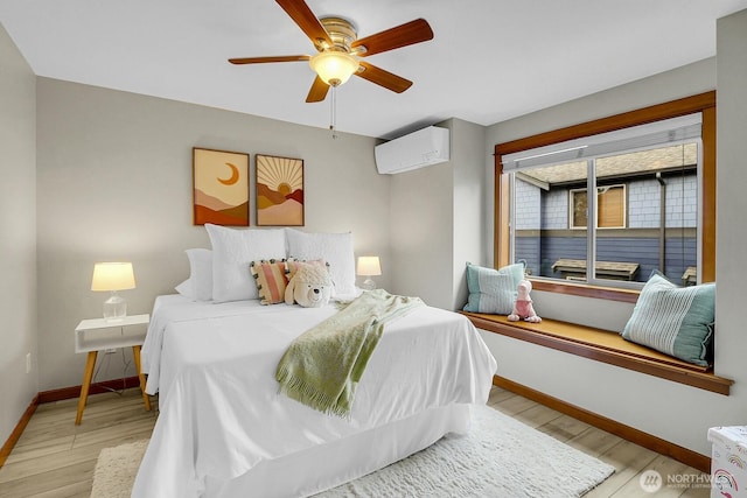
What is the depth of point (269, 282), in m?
2.71
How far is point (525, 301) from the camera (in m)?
3.28
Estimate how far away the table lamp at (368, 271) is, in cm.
393.0
